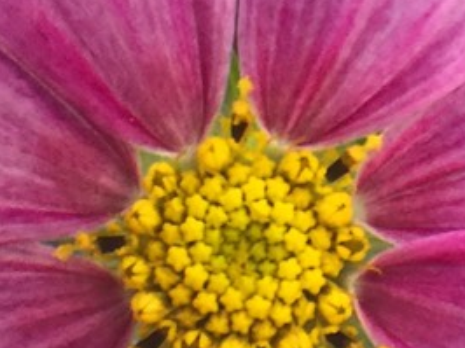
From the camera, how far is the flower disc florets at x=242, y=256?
12.0 cm
